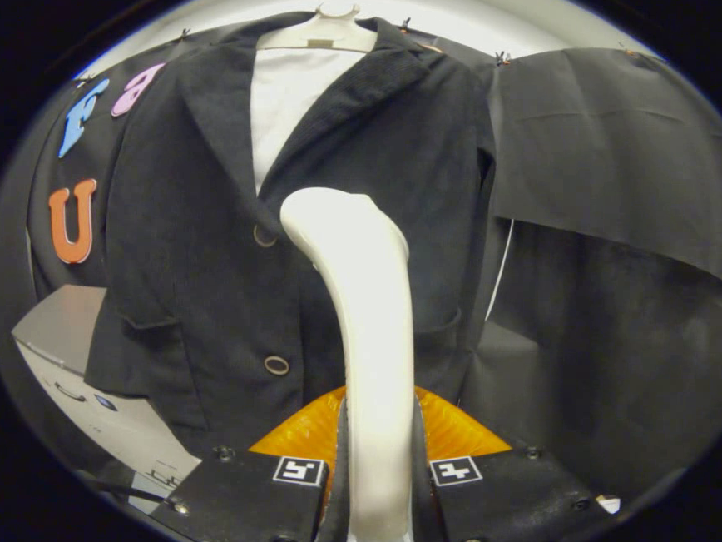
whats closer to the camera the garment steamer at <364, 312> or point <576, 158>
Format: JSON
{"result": "garment steamer at <364, 312>"}
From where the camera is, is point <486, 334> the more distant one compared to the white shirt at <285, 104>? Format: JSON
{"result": true}
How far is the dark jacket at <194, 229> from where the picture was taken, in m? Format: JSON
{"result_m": 0.173}
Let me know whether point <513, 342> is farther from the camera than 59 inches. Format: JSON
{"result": false}
